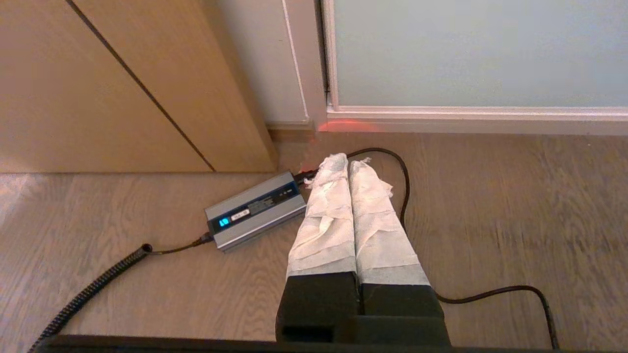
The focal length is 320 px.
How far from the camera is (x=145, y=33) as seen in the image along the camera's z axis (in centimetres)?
42.3

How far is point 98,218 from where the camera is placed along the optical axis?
0.811 metres

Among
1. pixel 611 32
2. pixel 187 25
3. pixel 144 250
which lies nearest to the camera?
pixel 187 25

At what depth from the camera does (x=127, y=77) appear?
502mm

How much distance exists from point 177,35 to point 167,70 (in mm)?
79

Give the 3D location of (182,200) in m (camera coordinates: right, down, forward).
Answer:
(-0.333, 0.053, 0.808)

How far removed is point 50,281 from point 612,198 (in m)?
1.314

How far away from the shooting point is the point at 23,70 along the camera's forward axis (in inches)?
19.63

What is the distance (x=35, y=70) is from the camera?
497mm

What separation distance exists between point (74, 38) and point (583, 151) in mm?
1043

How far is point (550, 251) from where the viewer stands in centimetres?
67.7

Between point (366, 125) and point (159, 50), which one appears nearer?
point (159, 50)

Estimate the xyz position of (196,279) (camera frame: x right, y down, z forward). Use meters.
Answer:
(-0.265, 0.225, 0.718)

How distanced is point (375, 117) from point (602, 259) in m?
0.569

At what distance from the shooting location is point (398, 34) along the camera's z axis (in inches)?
23.04

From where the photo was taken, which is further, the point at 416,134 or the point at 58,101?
the point at 416,134

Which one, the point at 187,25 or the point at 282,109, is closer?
the point at 187,25

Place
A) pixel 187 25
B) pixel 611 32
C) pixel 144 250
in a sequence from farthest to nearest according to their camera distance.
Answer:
pixel 144 250 → pixel 611 32 → pixel 187 25

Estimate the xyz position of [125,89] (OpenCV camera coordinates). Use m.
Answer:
(-0.312, -0.150, 0.527)

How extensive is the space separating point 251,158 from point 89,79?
13.15 inches

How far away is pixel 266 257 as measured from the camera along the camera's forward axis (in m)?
0.724

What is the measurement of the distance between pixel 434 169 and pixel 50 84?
783mm

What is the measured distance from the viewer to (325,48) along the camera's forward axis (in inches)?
24.95
